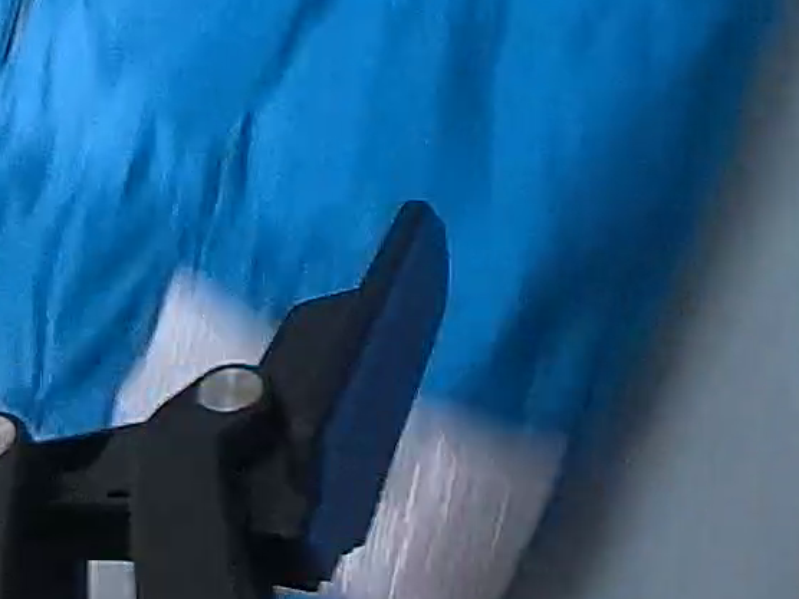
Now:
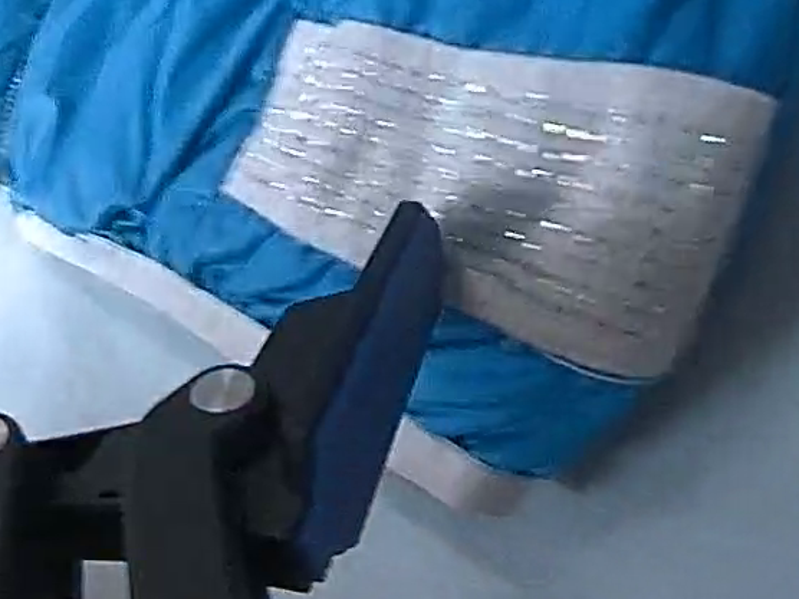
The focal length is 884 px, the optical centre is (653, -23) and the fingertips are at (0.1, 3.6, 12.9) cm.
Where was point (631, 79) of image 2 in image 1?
[455, 414]
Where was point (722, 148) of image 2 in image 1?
[525, 476]
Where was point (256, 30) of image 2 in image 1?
[137, 282]
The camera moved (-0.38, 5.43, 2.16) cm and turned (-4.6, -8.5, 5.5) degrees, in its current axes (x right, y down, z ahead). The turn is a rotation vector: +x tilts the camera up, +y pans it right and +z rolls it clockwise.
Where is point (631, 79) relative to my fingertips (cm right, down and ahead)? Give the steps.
Match in image 1: (455, 414)
Lens distortion: too large to triangulate
Depth by eye ≈ 12.7 cm
Right of the camera = (x − centre x) × depth / focal length = (631 − 653) × 12.7 / 884 = -0.3 cm
Down from the camera = (y − centre y) × depth / focal length = (79 − (-23)) × 12.7 / 884 = 1.5 cm
From the fingertips = (right, down, depth) − fingertips = (-0.3, 1.5, 12.7) − (0.1, 3.6, 12.9) = (-0.4, -2.1, -0.2) cm
Between the fingers? no
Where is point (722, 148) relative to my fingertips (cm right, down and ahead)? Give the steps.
Match in image 1: (525, 476)
Lens distortion: too large to triangulate
Depth by eye ≈ 12.1 cm
Right of the camera = (x − centre x) × depth / focal length = (722 − 653) × 12.1 / 884 = 0.9 cm
Down from the camera = (y − centre y) × depth / focal length = (148 − (-23)) × 12.1 / 884 = 2.3 cm
From the fingertips = (right, down, depth) − fingertips = (0.9, 2.3, 12.1) − (0.1, 3.6, 12.9) = (0.8, -1.3, -0.8) cm
Between the fingers? maybe
